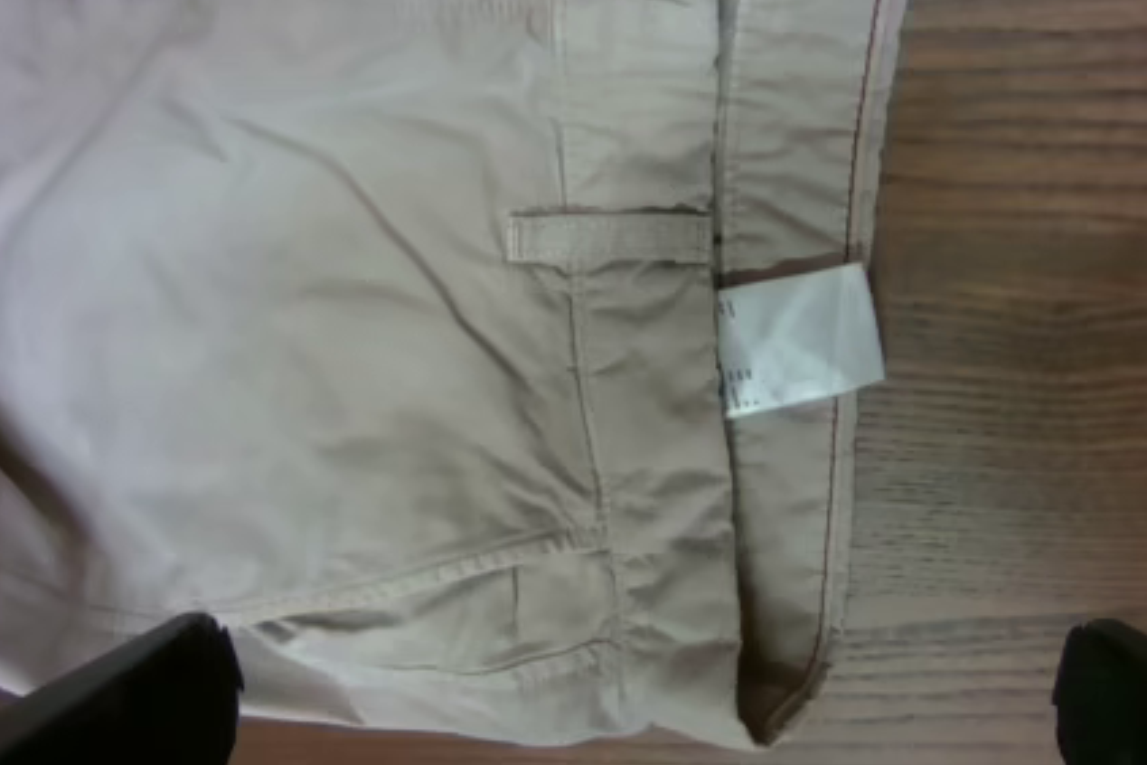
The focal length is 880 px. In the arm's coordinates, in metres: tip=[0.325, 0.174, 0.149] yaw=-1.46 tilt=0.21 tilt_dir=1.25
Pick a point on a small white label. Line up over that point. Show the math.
Small white label: at (801, 345)
Spot straight below the gripper: (761, 281)
Error right in the picture ~ 0.012 m
Error up in the picture ~ -0.017 m
Picture right, in the arm's axes = (cos(yaw), sin(yaw)) = (cos(-1.46), sin(-1.46)) = (0.111, -0.994)
Picture up, in the arm's axes = (-sin(yaw), cos(yaw)) = (0.994, 0.111)
Move = error right * picture right + error up * picture up = 0.012 * (0.111, -0.994) + (-0.017) * (0.994, 0.111) = (-0.016, -0.014) m
Target = tip + move = (0.325, 0.174) + (-0.016, -0.014) = (0.309, 0.160) m
Length of the move = sqrt((-0.016)**2 + (-0.014)**2) = 0.021 m
Already lined up (within 0.02 m)? 0.021 >= 0.02, so no
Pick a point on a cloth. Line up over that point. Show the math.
Cloth: at (288, 185)
Spot straight below the gripper: (761, 281)
Error right in the picture ~ -0.143 m
Error up in the picture ~ 0.021 m
Picture right, in the arm's axes = (cos(yaw), sin(yaw)) = (cos(-1.46), sin(-1.46)) = (0.111, -0.994)
Picture up, in the arm's axes = (-sin(yaw), cos(yaw)) = (0.994, 0.111)
Move = error right * picture right + error up * picture up = -0.143 * (0.111, -0.994) + 0.021 * (0.994, 0.111) = (0.005, 0.144) m
Target = tip + move = (0.325, 0.174) + (0.005, 0.144) = (0.330, 0.318) m
Length of the move = sqrt(0.005**2 + 0.144**2) = 0.144 m
Already lined up (within 0.02 m)? 0.144 >= 0.02, so no
